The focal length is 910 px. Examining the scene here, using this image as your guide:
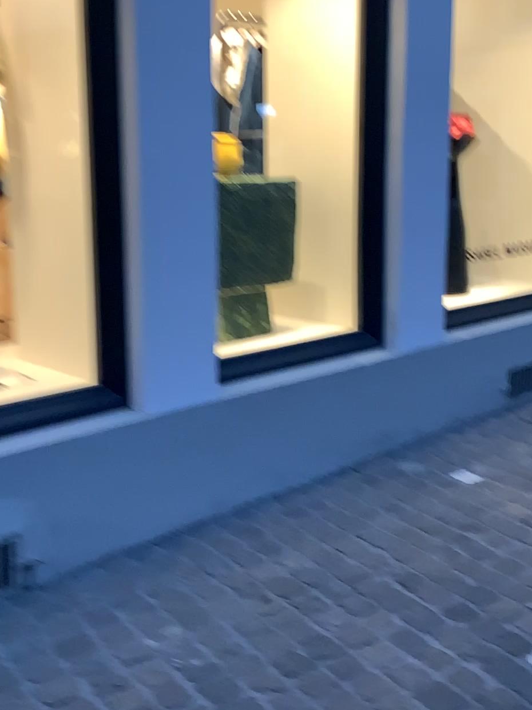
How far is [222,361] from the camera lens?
10.8 ft

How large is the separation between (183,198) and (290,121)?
1.36 meters

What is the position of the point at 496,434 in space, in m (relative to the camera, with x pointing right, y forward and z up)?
(0.98, 3.90, -0.33)

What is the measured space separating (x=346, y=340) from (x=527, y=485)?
34.7 inches

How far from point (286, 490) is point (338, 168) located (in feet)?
4.51

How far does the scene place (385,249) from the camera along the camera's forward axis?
3635mm

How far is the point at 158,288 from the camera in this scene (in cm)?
280

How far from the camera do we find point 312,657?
2.31 m

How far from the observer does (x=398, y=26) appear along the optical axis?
3434 millimetres

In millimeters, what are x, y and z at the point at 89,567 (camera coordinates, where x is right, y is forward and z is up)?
(-521, 2738, -625)

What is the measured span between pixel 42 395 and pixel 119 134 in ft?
2.79

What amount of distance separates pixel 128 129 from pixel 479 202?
2233 millimetres

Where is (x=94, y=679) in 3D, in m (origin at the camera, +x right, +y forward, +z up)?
(-0.41, 2.21, -0.76)

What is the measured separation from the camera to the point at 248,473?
3154 mm

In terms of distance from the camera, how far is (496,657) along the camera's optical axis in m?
2.31

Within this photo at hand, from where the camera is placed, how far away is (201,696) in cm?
215

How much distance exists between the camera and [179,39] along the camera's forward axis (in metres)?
2.69
